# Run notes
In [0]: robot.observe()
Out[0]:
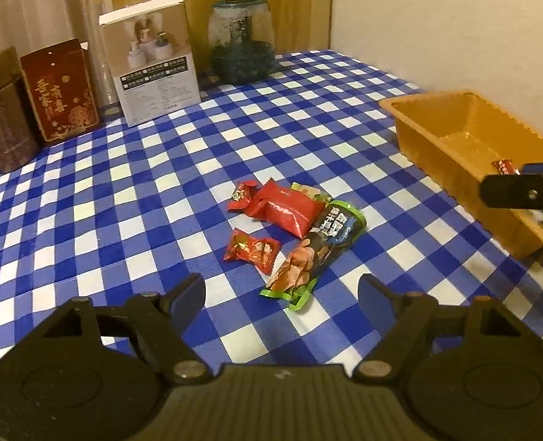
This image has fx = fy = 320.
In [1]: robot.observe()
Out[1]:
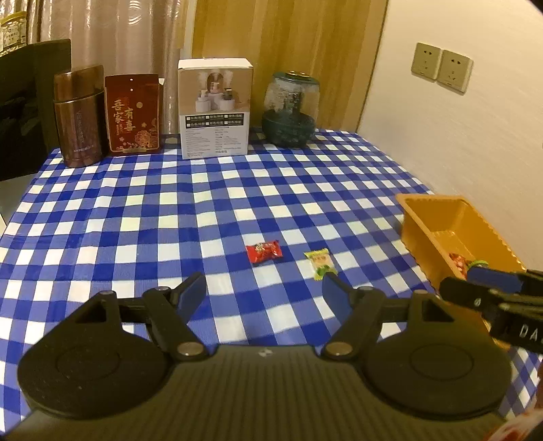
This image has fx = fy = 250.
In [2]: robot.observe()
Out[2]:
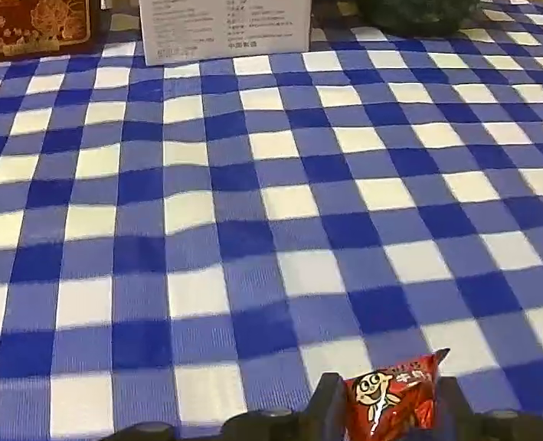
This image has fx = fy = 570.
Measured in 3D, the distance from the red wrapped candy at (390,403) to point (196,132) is 26 centimetres.
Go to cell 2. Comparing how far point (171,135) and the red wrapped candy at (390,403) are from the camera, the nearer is the red wrapped candy at (390,403).
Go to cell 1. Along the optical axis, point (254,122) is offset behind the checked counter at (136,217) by 29 centimetres.
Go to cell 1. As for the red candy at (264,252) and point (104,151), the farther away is point (104,151).
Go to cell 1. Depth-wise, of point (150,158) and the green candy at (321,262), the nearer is the green candy at (321,262).
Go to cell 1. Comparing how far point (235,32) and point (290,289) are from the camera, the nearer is point (290,289).
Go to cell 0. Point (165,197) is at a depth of 35 centimetres.
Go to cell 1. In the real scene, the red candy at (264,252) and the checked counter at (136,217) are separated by 19 centimetres, point to point.
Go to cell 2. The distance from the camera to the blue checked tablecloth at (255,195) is 32 centimetres.
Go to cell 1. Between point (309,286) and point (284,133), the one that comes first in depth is point (309,286).
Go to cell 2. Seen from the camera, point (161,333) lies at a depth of 25 centimetres.
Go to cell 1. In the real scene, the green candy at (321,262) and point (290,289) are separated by 5 centimetres, point to point.
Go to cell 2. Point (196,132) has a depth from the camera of 37 centimetres.
